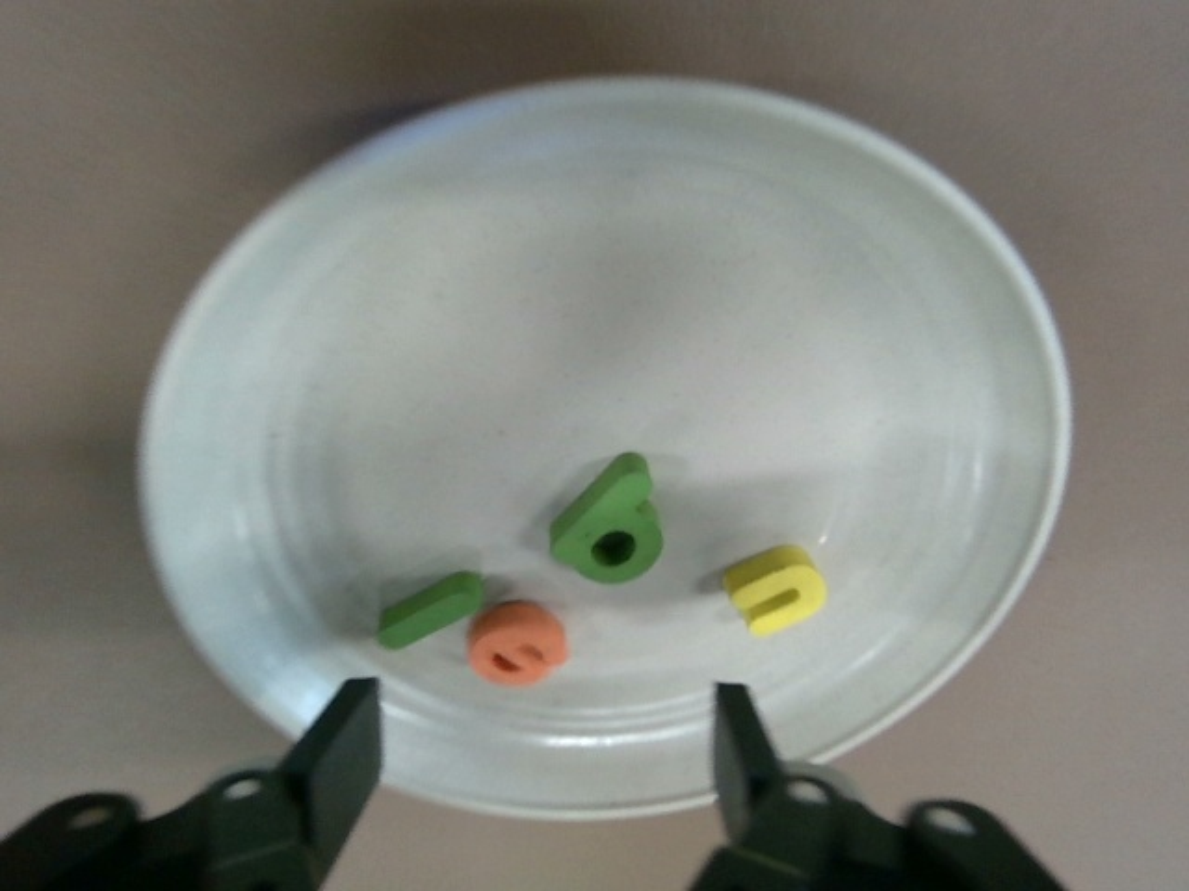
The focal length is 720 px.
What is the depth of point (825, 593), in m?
0.199
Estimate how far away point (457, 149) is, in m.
0.121
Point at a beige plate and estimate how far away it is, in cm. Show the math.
Position in the image: (595, 242)
Edges: (142, 450), (1069, 450)
Size in pixels = 1069 − 142 = 927 px
Actual size ≈ 18.9 cm
Depth = focal length × actual size ÷ size in pixels = 720 × 18.9 ÷ 927 = 14.7 cm
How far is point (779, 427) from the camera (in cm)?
17.2
